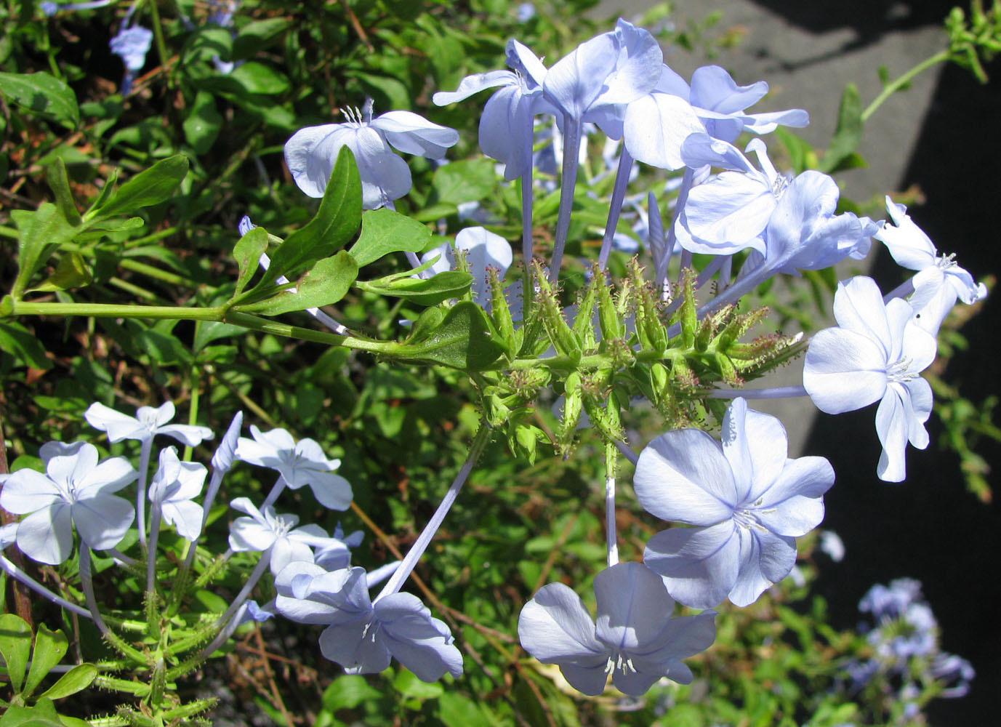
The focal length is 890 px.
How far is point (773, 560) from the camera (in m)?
0.132
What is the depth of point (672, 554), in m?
0.129
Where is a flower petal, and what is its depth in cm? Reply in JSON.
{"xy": [697, 562], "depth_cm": 13.0}
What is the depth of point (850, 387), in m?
0.127
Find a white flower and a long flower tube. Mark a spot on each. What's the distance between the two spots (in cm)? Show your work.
White flower: at (875, 369), depth ≈ 13.0 cm
Long flower tube: at (437, 517), depth ≈ 14.4 cm
Difference in the image plane ≈ 6.9 cm
Depth difference = 14.4 - 13.0 = 1.4 cm
Straight-line distance = √(difference in the image plane² + depth difference²) = √(6.9² + 1.4²) = 7.0 cm
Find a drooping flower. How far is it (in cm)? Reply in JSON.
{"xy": [728, 507], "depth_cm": 12.9}
